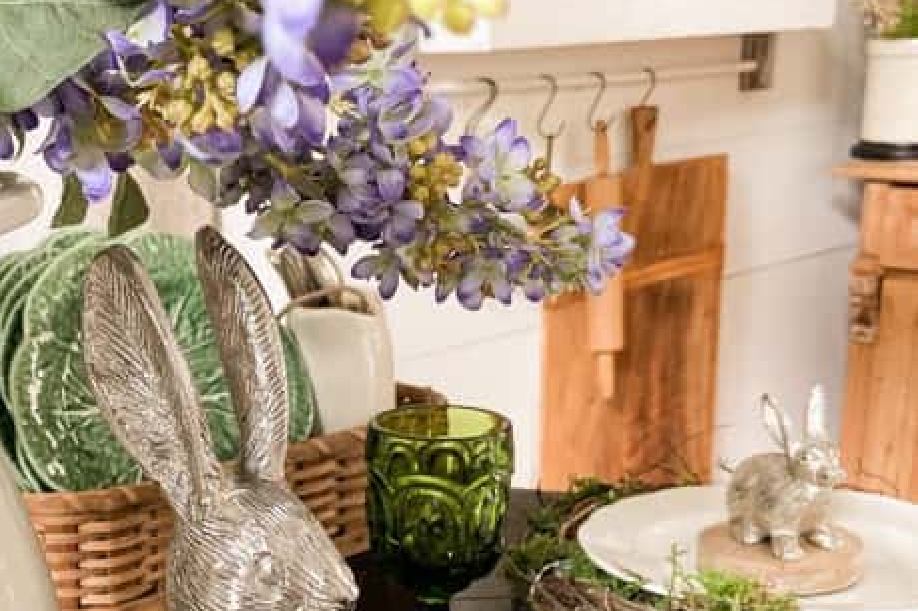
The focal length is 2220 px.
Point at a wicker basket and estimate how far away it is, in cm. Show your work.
Pixel: (143, 529)
Edge pixels: (51, 569), (439, 401)
Size in the image = sqrt((439 - 51)**2 + (569 - 401)**2) = 423 px
True size ~ 24.2 cm
Depth = focal length * true size / size in the image = 2220 * 24.2 / 423 = 127.0 cm
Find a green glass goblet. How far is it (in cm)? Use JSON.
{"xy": [437, 529], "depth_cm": 116.8}
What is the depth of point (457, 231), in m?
0.91
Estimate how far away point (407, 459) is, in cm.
116.8
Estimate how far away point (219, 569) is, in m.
0.87
